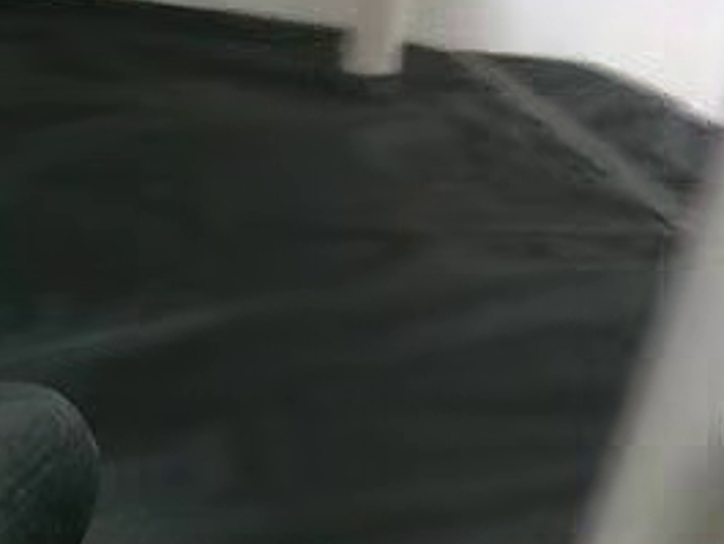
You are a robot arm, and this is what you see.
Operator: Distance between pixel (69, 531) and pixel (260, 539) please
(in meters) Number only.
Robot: 0.098
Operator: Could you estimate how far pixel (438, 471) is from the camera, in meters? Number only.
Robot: 0.217
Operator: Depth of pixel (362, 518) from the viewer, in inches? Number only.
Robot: 7.7
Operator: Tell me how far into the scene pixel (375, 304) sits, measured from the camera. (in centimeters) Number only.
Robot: 29.0
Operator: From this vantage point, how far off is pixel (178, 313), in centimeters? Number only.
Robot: 26.7
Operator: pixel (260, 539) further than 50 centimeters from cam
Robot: no
